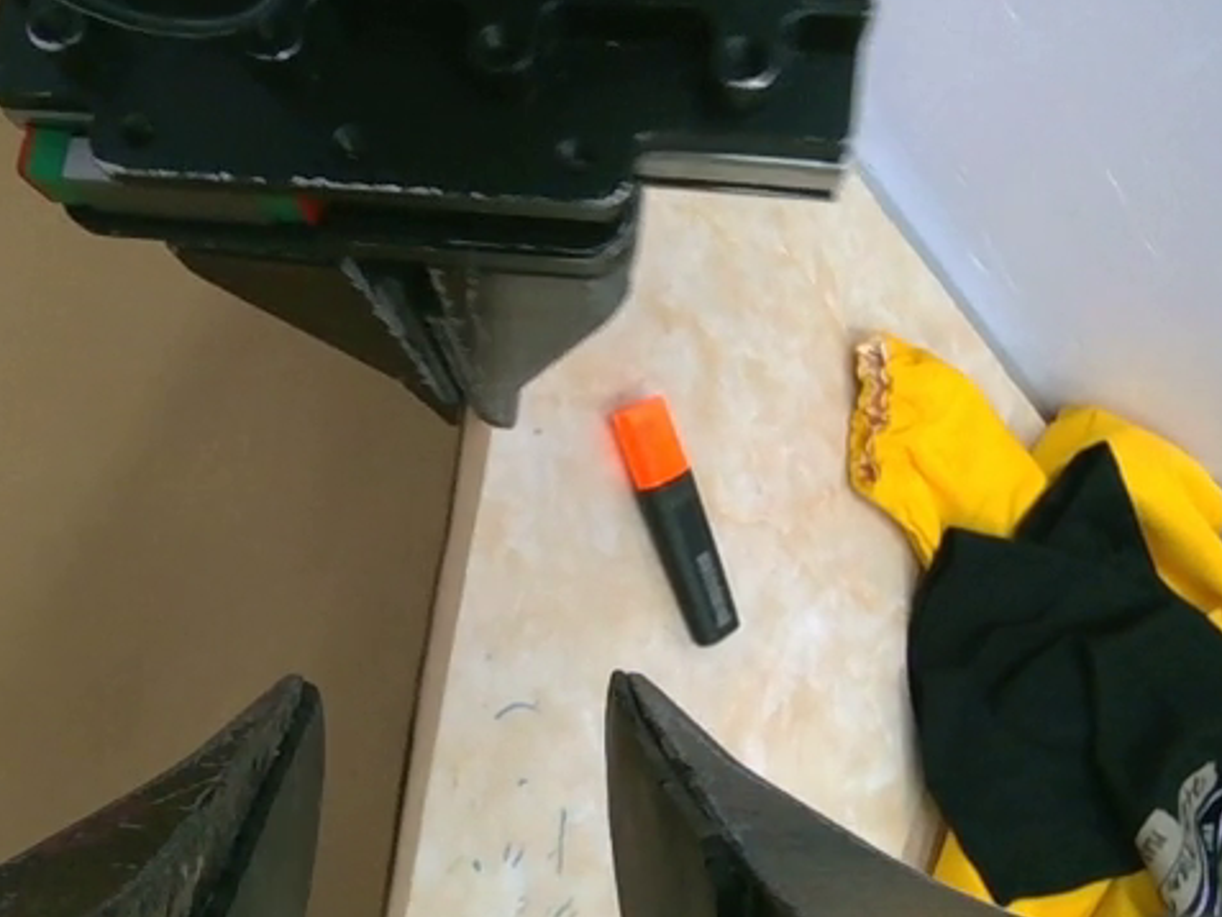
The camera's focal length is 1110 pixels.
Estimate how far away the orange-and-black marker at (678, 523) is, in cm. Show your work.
Actual span ≈ 10.5 cm
Opposite edges: (633, 402), (721, 638)
Span in pixels = sqrt((721 - 633)^2 + (638 - 402)^2) = 252 px
Depth = focal length * actual span / span in pixels = 1110 * 10.5 / 252 = 46.2 cm
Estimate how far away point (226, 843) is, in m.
0.092
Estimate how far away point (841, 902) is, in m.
0.076
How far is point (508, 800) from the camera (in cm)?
41.4
